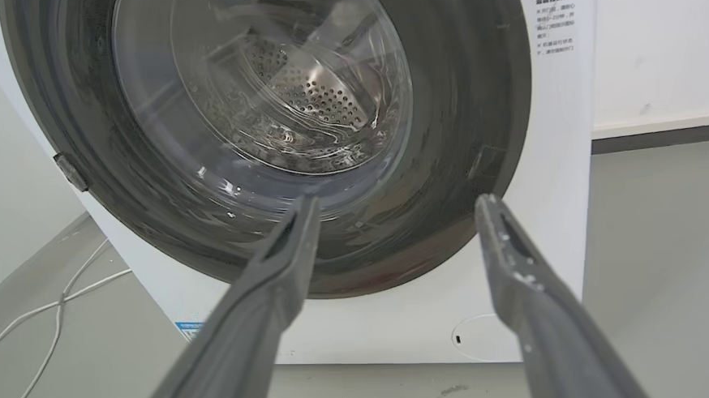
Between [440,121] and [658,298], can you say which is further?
[658,298]

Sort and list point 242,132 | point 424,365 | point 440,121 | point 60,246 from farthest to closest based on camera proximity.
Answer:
point 60,246
point 424,365
point 242,132
point 440,121

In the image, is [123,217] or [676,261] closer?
[123,217]

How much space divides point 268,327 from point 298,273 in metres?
0.016

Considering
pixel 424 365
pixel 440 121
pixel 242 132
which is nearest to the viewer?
pixel 440 121

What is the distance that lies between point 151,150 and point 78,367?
2.205 feet

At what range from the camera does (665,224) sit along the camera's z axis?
71.5 centimetres

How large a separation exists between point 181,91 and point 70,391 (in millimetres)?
715

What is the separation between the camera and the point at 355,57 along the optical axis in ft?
1.269

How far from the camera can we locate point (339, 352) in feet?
2.085

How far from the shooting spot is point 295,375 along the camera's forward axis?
702mm

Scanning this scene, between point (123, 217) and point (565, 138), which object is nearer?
point (565, 138)

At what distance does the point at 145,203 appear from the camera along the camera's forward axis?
48.0cm

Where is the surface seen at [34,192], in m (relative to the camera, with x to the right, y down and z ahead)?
(-0.893, -0.019, 1.179)

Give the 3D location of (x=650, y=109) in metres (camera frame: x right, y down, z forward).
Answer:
(0.684, -0.207, 0.858)

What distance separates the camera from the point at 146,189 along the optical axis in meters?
0.473

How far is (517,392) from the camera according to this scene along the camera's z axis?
56.0 centimetres

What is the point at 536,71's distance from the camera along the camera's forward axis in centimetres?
32.2

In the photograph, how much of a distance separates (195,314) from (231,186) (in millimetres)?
264

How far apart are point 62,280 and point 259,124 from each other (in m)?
1.048

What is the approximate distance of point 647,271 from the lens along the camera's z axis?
648 mm

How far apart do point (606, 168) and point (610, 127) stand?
9.8 cm

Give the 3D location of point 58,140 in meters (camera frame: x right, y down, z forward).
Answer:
(-0.315, -0.063, 0.448)
